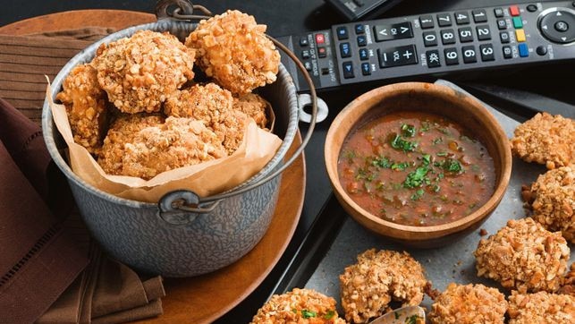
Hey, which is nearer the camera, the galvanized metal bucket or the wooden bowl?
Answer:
The galvanized metal bucket.
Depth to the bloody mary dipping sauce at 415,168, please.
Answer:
692 mm.
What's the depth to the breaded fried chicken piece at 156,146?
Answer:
595 mm.
